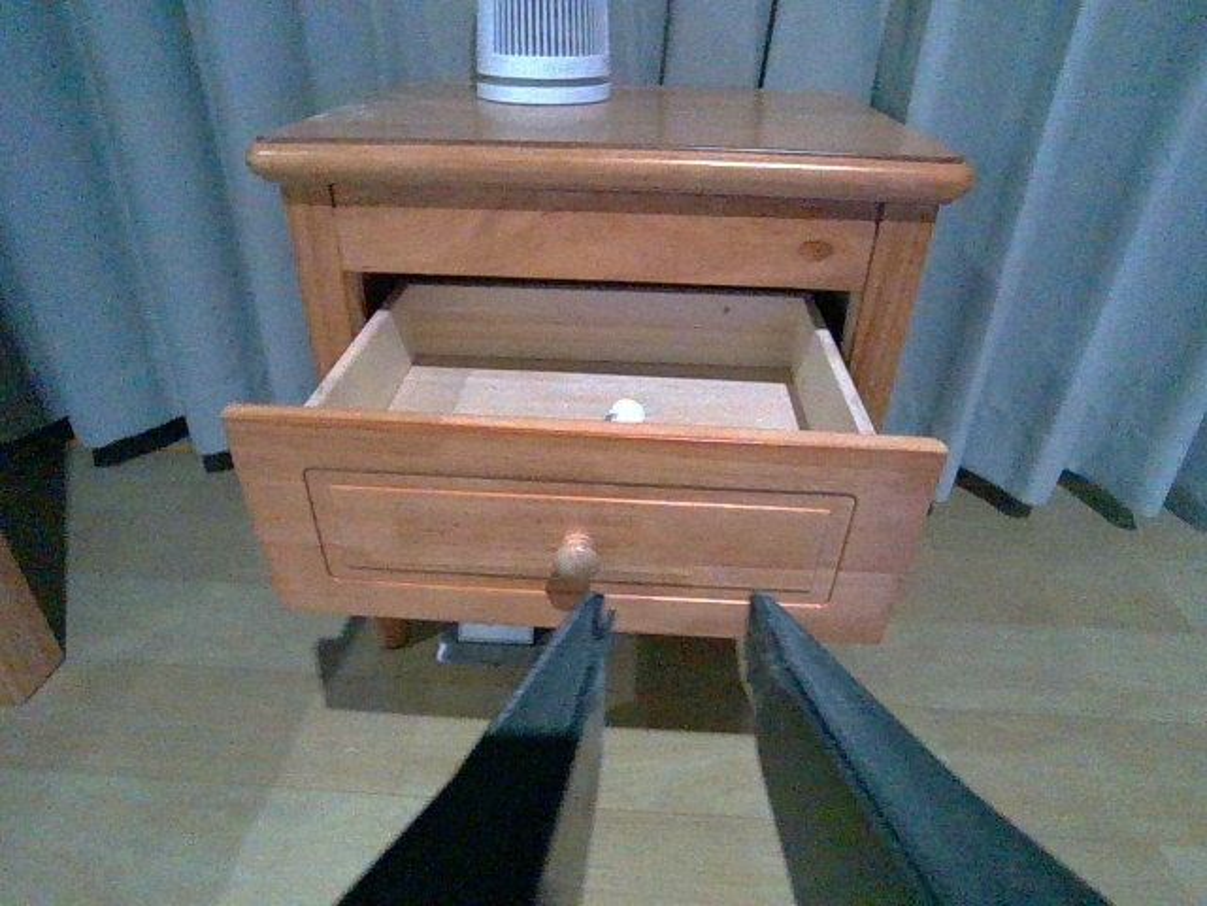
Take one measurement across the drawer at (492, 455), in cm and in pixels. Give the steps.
True span ≈ 36.7 cm
Endpoints: (233, 447), (938, 471)
Apparent span = √((938 - 233)² + (471 - 447)²) = 705 px
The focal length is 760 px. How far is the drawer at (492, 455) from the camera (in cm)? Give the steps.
Distance from the camera = focal length · true span / apparent span = 760 · 36.7 / 705 = 39.6 cm
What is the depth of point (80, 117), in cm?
84.7
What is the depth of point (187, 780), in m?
0.65
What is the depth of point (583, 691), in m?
0.08
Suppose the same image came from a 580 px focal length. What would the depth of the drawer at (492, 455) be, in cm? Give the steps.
Distance from the camera = focal length · true span / apparent span = 580 · 36.7 / 705 = 30.2 cm
